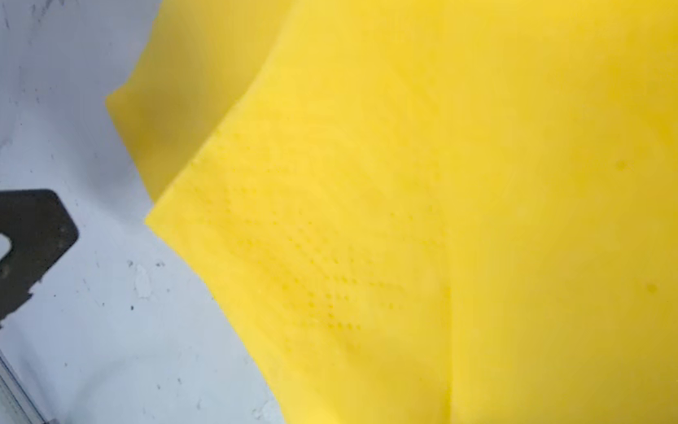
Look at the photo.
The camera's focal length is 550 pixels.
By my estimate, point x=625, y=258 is 6.2 centimeters from the camera.
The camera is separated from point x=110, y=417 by 30.2 centimeters.
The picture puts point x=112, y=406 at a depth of 29.2 centimeters.
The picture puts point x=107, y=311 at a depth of 25.8 centimeters.
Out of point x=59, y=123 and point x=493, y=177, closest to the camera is point x=493, y=177.
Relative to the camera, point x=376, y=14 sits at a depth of 8.0 centimeters.
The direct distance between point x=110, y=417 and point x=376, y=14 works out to 27.7 centimeters.
